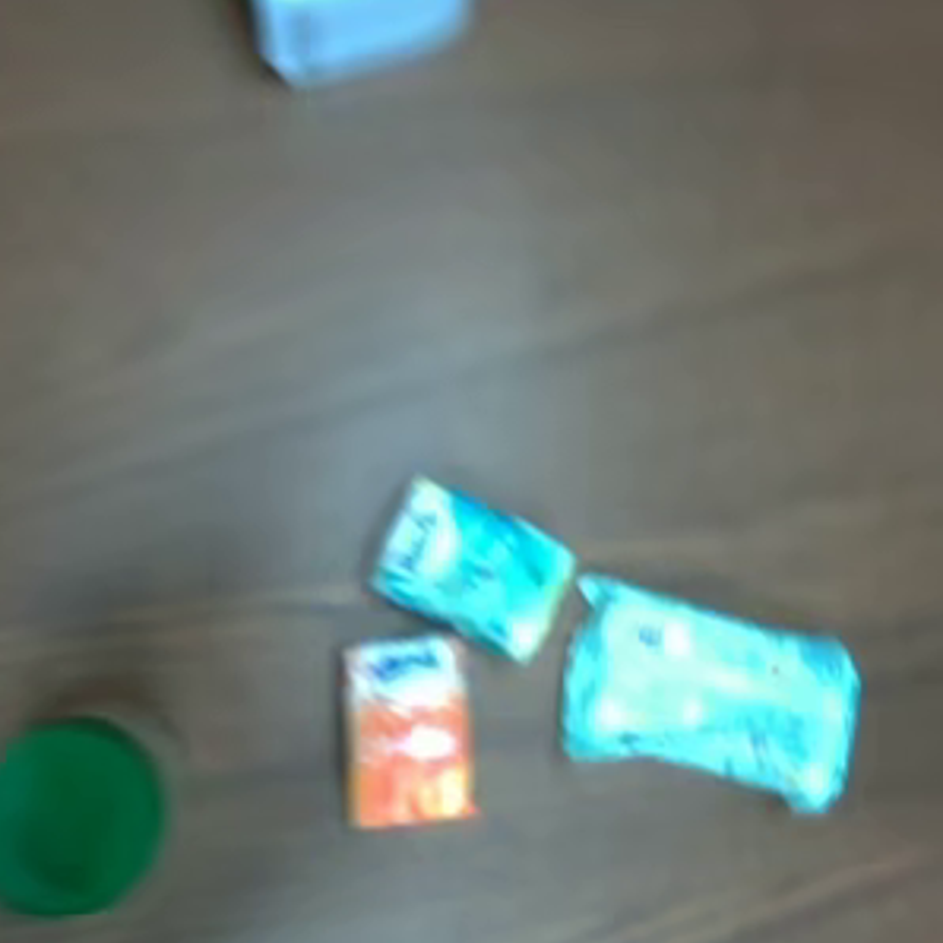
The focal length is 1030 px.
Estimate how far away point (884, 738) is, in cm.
47.3
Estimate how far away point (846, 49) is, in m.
0.491
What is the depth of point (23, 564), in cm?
43.1
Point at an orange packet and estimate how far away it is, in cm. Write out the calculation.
Position in the image: (400, 675)
Edge pixels: (400, 642), (414, 825)
Size in the image = √((414 − 400)² + (825 − 642)²) = 184 px
Actual size ≈ 7.4 cm
Distance from the camera = focal length × actual size / size in the image = 1030 × 7.4 / 184 = 41.4 cm
